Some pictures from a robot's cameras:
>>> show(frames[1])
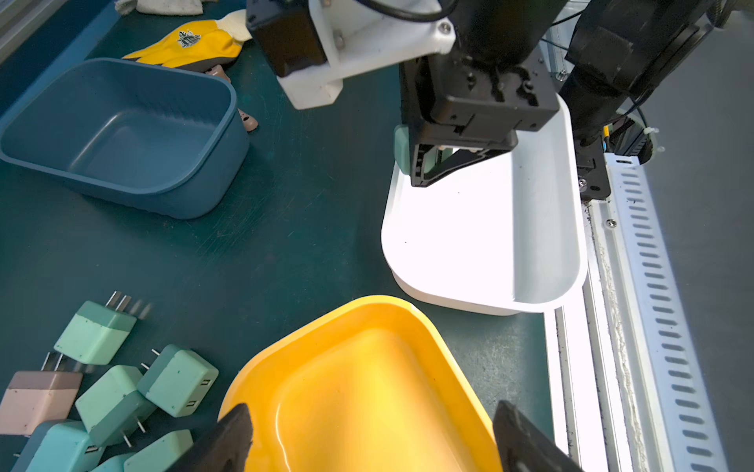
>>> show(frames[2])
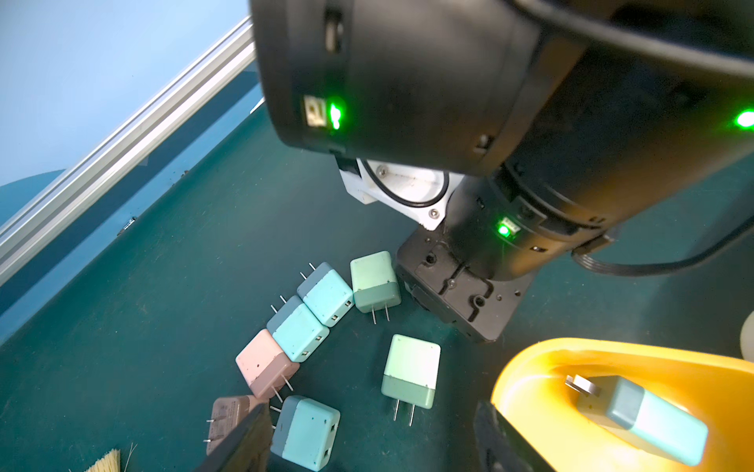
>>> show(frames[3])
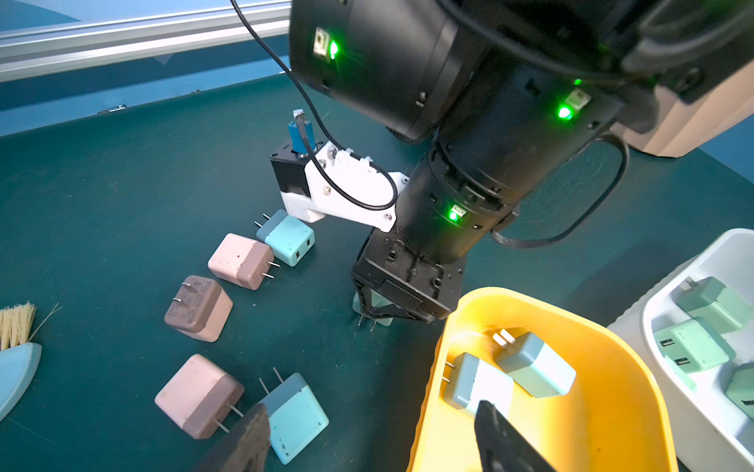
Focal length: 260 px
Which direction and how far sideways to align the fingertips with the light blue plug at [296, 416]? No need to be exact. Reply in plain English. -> That's 55 millimetres to the left.
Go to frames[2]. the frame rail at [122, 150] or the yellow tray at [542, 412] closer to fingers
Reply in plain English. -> The yellow tray, it's closer.
